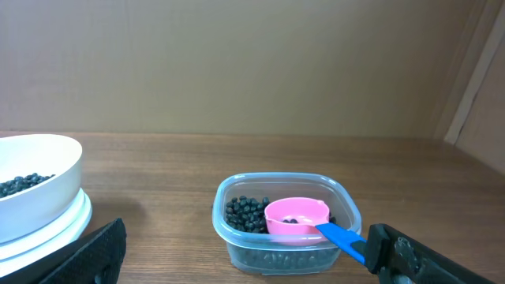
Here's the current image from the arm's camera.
How far in front of the end effector tip, along its axis, is the blue scoop handle?
The along-axis distance from the fingertips to the blue scoop handle works out to 0.102 metres.
How far in front of the end effector tip, along its axis, is the pink scoop?
The along-axis distance from the fingertips to the pink scoop works out to 0.188 metres.
How far in front of the end effector tip, along its axis, is the white bowl at (44, 154)?
The along-axis distance from the fingertips to the white bowl at (44, 154) works out to 0.247 metres.
What horizontal-and-vertical displacement aligns the gripper with the blue scoop handle?
The in-plane displacement between the gripper axis and the blue scoop handle amounts to 0.085 metres to the right and 0.103 metres down.
does the gripper need to shift right to line up with the pink scoop
yes
how far left or right do the fingers have to go to be in line with the white bowl at (44, 154)
The side offset from the fingertips to the white bowl at (44, 154) works out to 0.295 metres to the left.
